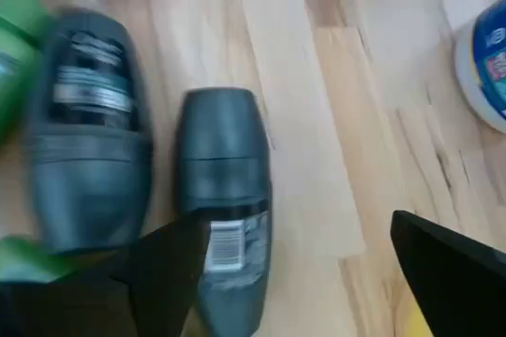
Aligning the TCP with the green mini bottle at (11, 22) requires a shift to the left.
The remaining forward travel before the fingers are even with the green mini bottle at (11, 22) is 4.3cm.
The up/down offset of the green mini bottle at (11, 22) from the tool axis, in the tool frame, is 6.9cm up.
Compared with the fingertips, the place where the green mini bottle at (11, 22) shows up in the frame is higher.
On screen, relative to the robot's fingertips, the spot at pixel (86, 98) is higher.
